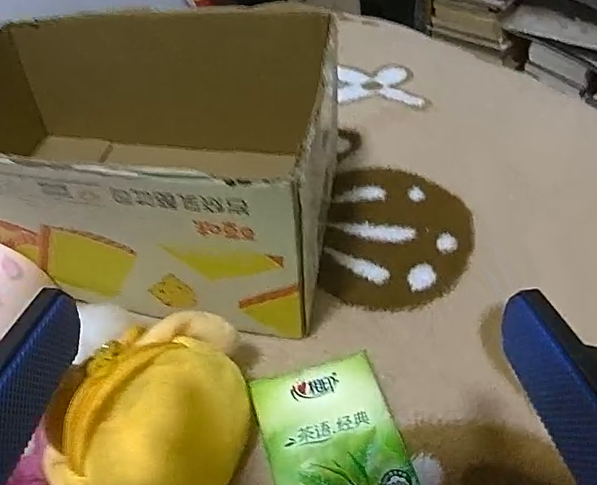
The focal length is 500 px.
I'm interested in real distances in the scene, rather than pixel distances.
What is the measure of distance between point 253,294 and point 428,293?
0.10m

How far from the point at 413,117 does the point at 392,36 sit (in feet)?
0.65

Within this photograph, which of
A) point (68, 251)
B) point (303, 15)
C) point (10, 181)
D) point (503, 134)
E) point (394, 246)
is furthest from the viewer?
point (503, 134)

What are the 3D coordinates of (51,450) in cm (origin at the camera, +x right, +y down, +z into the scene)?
(-9.2, 8.4, 16.5)

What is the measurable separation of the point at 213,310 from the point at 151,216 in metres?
0.07

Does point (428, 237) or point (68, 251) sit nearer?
point (68, 251)

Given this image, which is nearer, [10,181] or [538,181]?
[10,181]

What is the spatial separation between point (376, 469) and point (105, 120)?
304mm

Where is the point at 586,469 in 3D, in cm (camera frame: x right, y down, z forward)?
(4.9, 4.2, 7.1)

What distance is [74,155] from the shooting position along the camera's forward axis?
36.1 cm

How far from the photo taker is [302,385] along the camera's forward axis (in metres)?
0.21

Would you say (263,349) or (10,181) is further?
(263,349)

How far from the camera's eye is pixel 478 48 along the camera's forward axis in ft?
3.44

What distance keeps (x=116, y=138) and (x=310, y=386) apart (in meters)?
0.26

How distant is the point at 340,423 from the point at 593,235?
0.706ft

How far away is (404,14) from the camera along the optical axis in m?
1.16

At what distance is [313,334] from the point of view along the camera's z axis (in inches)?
10.24

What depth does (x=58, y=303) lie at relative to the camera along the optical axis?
9.9 centimetres

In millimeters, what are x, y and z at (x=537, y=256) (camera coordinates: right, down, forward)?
(146, 13, 284)

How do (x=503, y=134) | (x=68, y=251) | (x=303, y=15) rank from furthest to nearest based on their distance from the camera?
(x=503, y=134) > (x=303, y=15) > (x=68, y=251)

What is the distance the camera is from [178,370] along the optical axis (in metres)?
0.18

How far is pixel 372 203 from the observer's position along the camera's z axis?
32.3 cm

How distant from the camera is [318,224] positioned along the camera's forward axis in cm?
26.2
